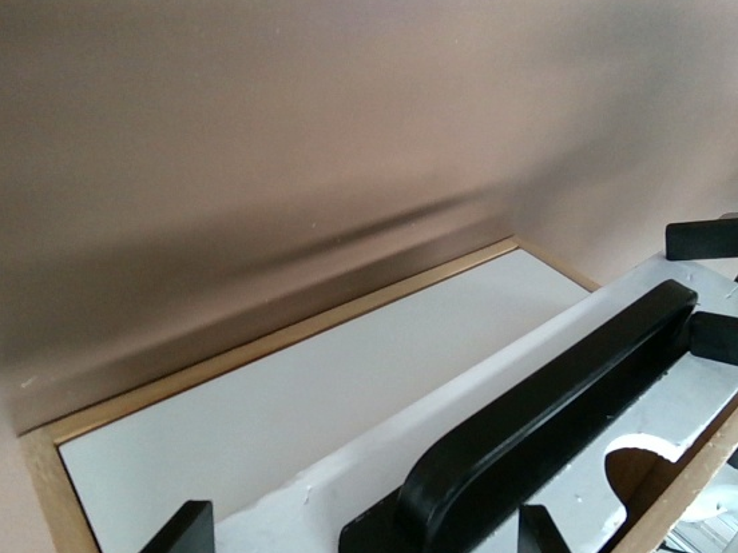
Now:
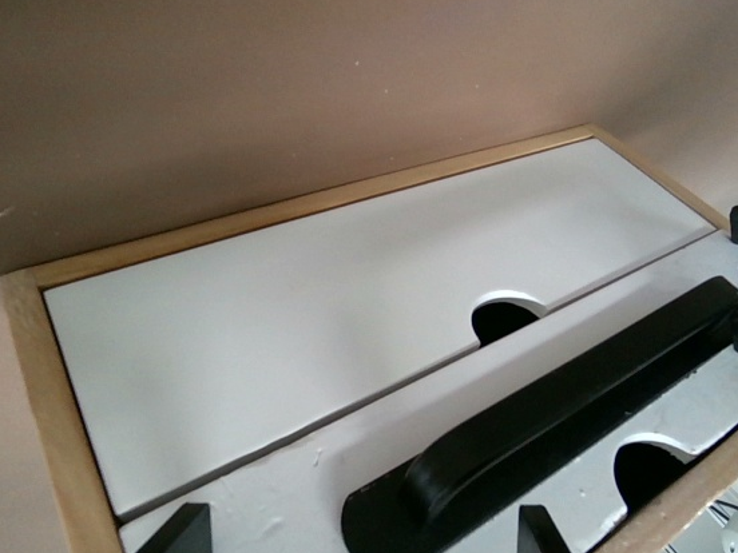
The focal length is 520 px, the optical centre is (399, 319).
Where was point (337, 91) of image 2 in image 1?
[298, 247]
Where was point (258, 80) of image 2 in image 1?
[234, 250]
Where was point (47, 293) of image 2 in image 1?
[62, 447]
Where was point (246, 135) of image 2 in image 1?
[226, 292]
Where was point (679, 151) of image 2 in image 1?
[598, 241]
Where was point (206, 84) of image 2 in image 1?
[193, 260]
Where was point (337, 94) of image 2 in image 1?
[298, 249]
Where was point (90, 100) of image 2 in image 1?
[101, 287]
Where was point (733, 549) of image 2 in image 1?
out of view
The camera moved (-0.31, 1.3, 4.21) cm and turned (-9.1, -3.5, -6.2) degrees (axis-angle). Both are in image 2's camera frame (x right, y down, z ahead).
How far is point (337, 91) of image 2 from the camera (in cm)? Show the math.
In image 1: (298, 247)
Lens distortion: small
Without the rotation = (298, 247) rotated by (9.1, 3.5, 6.2) degrees = (341, 152)
Disparity in y = 152 − 91 = 61 px
Pixels from centre = 152 − 319 = -167 px
Depth = (focal length × move down − pixels from centre × move ahead) ÷ disparity = (520 × 1.3 − (-167) × 4.21) ÷ 61 = (676 − (-703.07)) ÷ 61 = 1379.07 ÷ 61 = 22.6 cm
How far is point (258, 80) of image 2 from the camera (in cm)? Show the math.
In image 1: (234, 250)
Lens distortion: small
Without the rotation = (234, 250) rotated by (9.1, 3.5, 6.2) degrees = (276, 149)
Disparity in y = 149 − 80 = 69 px
Pixels from centre = 149 − 319 = -170 px
Depth = (focal length × move down − pixels from centre × move ahead) ÷ disparity = (520 × 1.3 − (-170) × 4.21) ÷ 69 = (676 − (-715.7)) ÷ 69 = 1391.7 ÷ 69 = 20.2 cm
